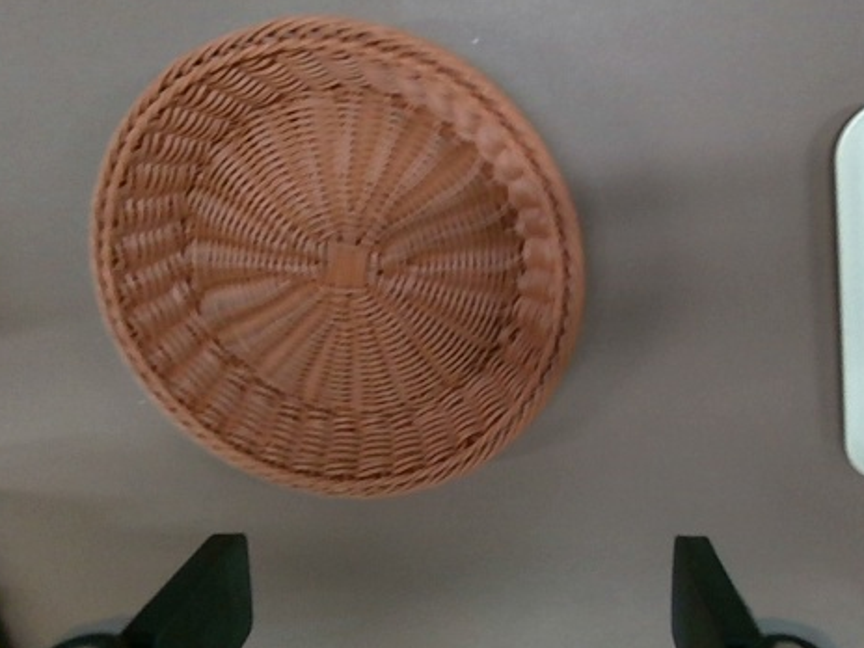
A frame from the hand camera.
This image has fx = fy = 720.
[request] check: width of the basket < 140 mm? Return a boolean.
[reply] false
